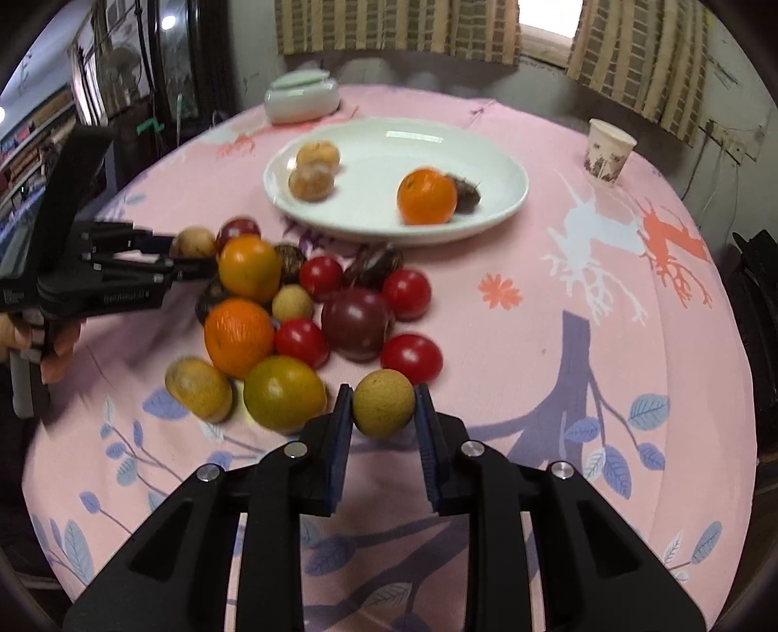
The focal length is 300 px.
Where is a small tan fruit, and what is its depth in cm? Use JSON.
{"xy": [384, 400], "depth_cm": 10.8}
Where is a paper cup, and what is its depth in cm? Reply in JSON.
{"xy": [611, 146], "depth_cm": 25.4}
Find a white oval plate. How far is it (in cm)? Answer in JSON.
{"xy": [379, 150], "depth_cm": 32.4}
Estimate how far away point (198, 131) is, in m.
1.09
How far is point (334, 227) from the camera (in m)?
0.19
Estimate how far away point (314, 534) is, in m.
0.12
